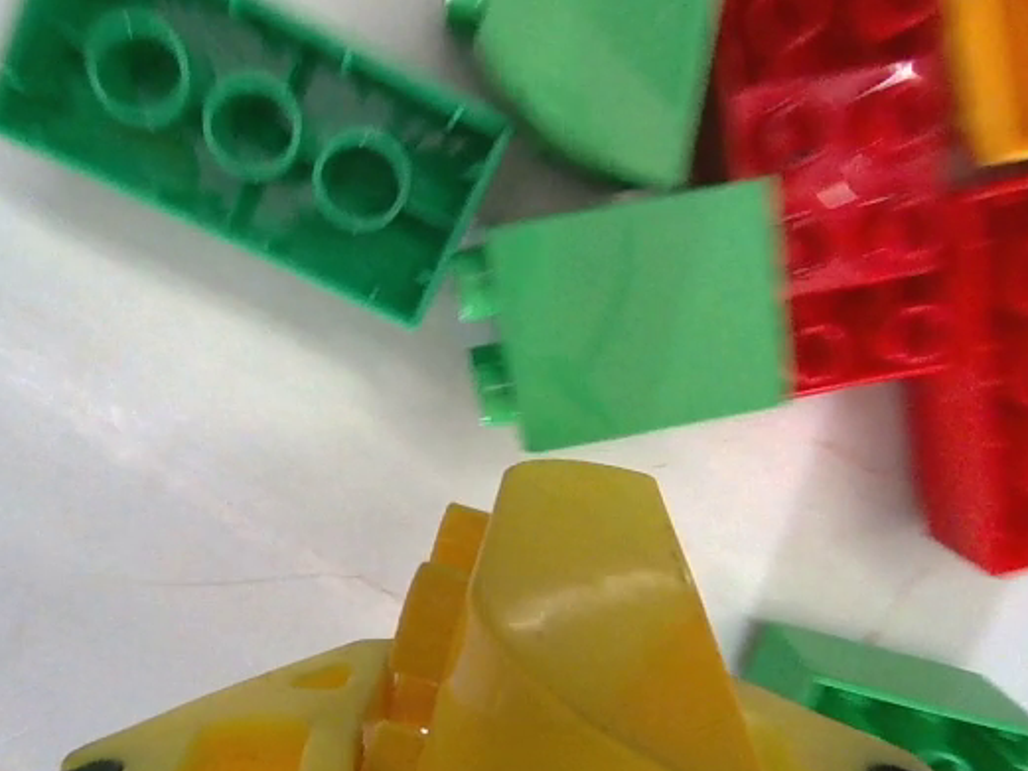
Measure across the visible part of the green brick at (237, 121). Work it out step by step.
Real span ≈ 3.0 cm
Edge pixels: (191, 219), (289, 12)
Span in the image = √((289 - 191)² + (219 - 12)²) = 229 px
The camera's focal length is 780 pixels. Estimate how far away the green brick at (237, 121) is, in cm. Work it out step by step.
Distance = focal length · real span / span in the image = 780 · 3.0 / 229 = 10.2 cm
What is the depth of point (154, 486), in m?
0.137
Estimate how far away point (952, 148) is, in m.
0.113
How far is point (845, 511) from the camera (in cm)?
14.9
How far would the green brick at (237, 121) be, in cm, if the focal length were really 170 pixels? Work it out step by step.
Distance = focal length · real span / span in the image = 170 · 3.0 / 229 = 2.2 cm
